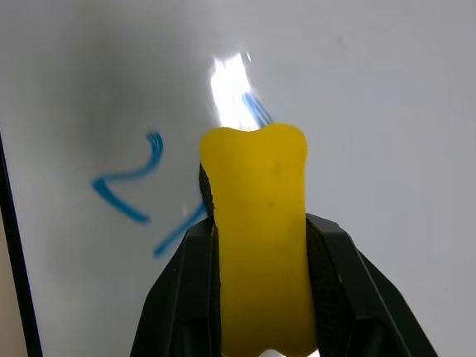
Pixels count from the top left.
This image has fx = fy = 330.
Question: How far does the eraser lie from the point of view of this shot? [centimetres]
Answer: 8.4 cm

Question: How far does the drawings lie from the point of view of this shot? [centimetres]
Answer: 12.3 cm

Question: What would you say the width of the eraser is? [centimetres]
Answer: 2.3 cm

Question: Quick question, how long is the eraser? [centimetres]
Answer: 5.8 cm

